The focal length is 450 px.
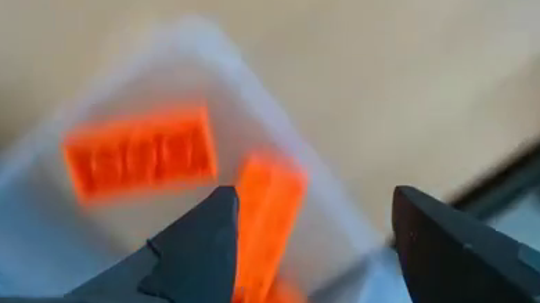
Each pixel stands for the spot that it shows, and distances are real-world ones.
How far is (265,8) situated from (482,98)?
0.429 ft

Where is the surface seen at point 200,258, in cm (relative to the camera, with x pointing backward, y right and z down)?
(-7.5, -1.2, 1.8)

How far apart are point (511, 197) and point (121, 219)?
230mm

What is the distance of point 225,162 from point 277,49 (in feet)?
0.218

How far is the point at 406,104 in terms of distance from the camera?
0.241 meters

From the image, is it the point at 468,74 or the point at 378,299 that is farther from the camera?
the point at 378,299

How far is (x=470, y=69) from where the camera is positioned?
237mm

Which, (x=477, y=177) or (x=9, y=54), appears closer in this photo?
(x=9, y=54)

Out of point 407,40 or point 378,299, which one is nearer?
point 407,40

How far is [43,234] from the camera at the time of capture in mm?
207

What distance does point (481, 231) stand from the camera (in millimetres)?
79

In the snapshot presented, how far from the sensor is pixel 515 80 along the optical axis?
244 millimetres

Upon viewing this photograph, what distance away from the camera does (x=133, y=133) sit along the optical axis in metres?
0.190

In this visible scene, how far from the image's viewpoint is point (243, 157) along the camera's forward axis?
24.1 cm

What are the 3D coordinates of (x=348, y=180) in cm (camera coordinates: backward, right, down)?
(-25.9, 4.5, 1.6)

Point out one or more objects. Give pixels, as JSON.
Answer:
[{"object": "clear tray", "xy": [28, 202]}]

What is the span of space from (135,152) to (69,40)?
0.063 m

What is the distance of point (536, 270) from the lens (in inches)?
2.58
